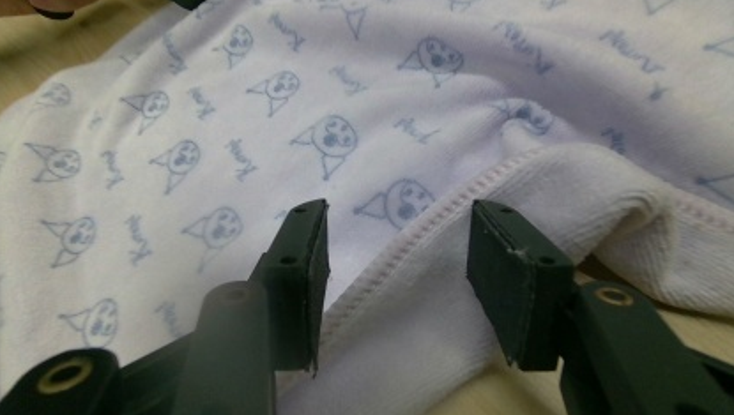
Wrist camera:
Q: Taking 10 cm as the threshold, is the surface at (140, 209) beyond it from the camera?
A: yes
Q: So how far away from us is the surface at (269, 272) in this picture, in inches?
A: 2.9 in
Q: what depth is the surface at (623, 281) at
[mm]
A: 103 mm
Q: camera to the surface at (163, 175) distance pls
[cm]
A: 18.3 cm
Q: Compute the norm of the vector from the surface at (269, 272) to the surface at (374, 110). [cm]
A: 10.8 cm
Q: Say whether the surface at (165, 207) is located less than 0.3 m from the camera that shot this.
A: yes
